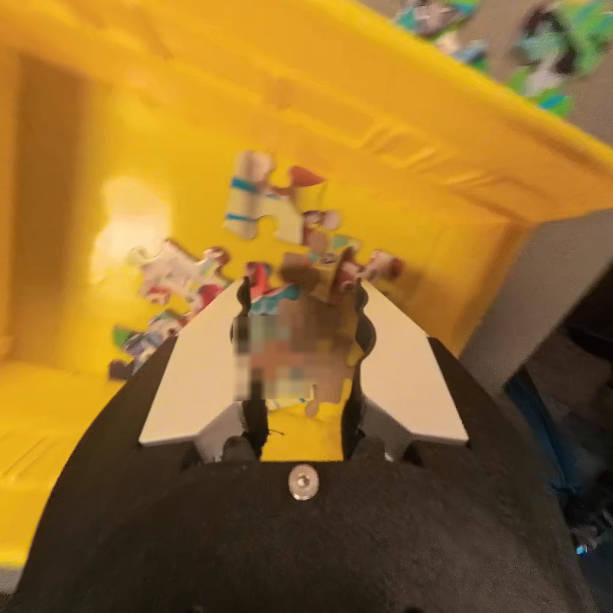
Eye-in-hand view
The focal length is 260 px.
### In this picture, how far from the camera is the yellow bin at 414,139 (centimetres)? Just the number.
9.7

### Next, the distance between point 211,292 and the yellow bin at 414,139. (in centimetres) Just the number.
14.3

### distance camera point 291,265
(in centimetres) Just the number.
17.7

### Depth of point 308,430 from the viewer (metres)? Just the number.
0.210

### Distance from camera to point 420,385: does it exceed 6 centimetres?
Yep.

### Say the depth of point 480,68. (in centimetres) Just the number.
15.5

